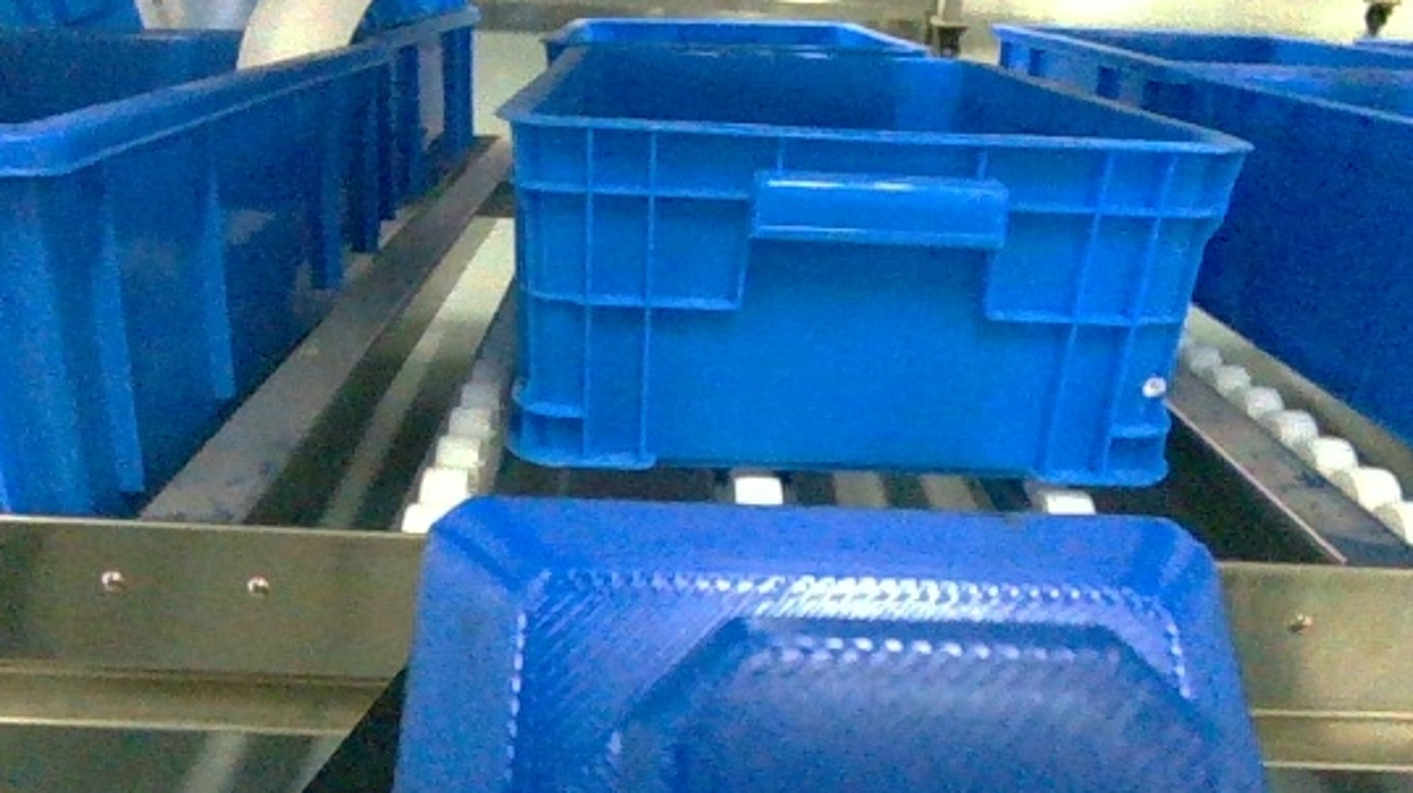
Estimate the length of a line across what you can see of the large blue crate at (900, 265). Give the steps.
Physical span ≈ 29.7 cm
Endpoints: (519, 252), (1193, 275)
Span in the image = sqrt((1193 - 519)^2 + (275 - 252)^2) = 674 px
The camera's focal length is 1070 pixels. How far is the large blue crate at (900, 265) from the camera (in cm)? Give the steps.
Distance from the camera = focal length * physical span / span in the image = 1070 * 29.7 / 674 = 47.1 cm
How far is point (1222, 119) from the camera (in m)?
0.764
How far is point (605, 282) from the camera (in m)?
0.463
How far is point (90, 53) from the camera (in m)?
0.794
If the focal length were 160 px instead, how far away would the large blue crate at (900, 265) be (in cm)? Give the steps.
Distance from the camera = focal length * physical span / span in the image = 160 * 29.7 / 674 = 7.1 cm
